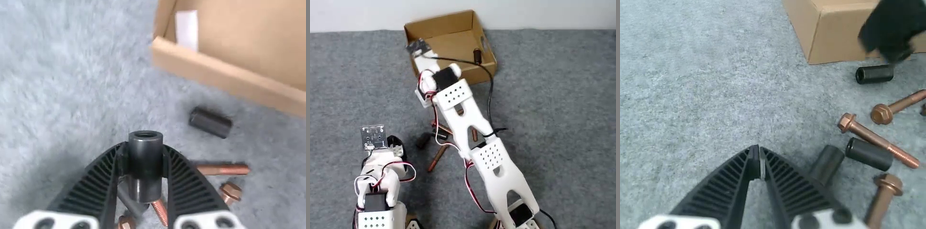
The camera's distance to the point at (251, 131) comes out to 198 millimeters.
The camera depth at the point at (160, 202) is 196 millimeters.
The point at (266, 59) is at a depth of 192 millimeters.
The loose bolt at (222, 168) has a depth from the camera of 192 millimeters.
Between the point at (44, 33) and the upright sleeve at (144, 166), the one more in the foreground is the upright sleeve at (144, 166).
